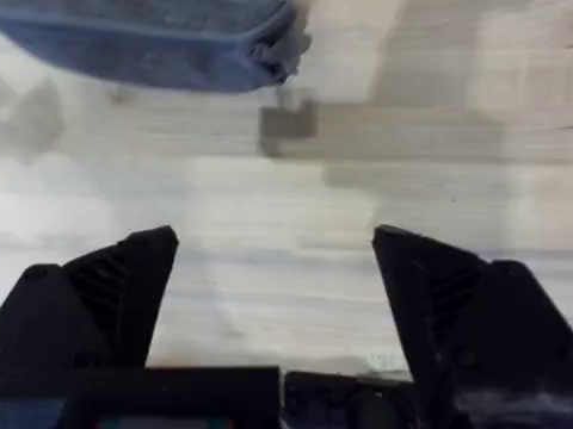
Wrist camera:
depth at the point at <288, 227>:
417 millimeters.
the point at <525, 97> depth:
348 millimeters.
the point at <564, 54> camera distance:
333 millimeters.
